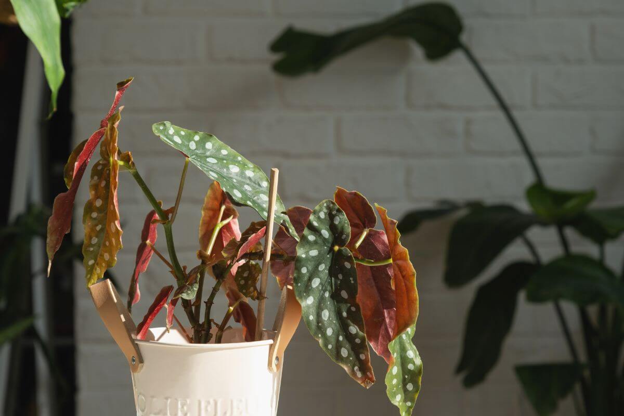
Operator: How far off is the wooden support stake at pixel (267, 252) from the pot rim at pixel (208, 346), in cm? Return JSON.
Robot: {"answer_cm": 9.7}
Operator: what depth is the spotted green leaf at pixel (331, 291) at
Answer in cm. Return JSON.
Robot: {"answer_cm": 78.7}
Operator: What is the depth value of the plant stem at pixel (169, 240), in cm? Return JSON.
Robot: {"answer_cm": 82.7}
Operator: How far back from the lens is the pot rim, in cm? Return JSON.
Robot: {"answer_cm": 78.9}
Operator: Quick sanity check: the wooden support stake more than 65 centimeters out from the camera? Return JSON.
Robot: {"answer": true}
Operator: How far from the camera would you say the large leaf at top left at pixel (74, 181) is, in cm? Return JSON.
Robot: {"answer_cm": 79.1}
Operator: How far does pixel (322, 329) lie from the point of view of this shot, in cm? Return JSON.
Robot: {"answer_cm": 77.8}
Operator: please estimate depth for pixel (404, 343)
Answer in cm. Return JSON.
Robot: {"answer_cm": 81.0}
